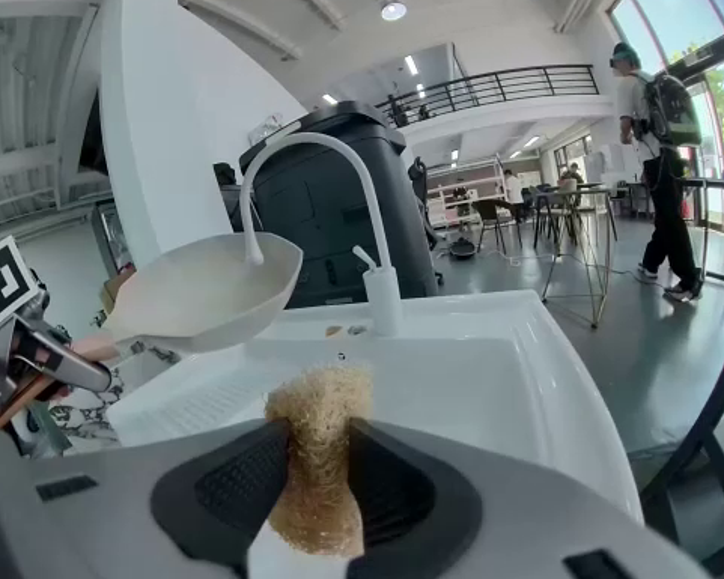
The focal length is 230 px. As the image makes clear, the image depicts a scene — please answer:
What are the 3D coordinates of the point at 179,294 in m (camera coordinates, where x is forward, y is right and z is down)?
(0.329, -0.324, 0.003)

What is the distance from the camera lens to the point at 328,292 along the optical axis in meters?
0.768

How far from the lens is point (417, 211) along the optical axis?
2.612ft

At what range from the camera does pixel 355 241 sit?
2.260 ft

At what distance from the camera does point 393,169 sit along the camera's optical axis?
0.671 meters

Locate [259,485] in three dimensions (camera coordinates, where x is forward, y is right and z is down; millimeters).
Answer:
(65, -38, 78)

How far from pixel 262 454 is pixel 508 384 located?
292 millimetres

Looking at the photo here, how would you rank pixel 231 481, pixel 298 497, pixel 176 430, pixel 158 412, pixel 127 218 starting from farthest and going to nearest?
pixel 127 218, pixel 158 412, pixel 176 430, pixel 298 497, pixel 231 481

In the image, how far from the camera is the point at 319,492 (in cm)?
8.5

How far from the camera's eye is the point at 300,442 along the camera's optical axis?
3.67 inches

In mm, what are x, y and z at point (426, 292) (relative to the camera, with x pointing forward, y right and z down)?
(748, 213, 8)

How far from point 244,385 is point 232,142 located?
2.318 m

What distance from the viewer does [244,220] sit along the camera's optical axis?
1.045ft

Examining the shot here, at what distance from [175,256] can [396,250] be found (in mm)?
586

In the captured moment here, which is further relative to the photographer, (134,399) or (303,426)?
(134,399)

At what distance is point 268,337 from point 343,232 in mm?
386

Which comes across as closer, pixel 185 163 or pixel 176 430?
pixel 176 430

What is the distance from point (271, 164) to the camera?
0.684 meters

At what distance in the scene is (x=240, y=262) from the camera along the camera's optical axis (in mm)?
386

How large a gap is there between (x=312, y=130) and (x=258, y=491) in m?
0.753

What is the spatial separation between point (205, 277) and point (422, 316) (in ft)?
1.356

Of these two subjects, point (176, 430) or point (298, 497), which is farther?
point (176, 430)

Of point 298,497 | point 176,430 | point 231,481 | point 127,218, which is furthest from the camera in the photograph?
point 127,218
